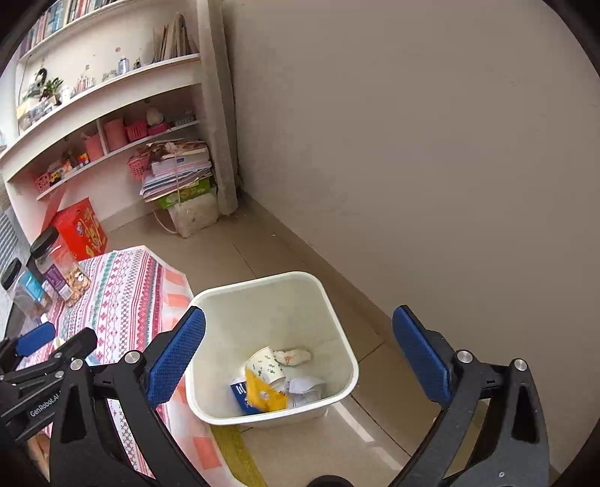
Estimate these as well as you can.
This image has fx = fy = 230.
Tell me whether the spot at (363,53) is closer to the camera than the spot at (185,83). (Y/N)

Y.

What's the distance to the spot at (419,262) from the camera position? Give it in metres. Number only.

0.39

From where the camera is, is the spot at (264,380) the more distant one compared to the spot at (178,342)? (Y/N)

Y.

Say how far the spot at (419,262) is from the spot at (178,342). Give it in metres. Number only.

0.41

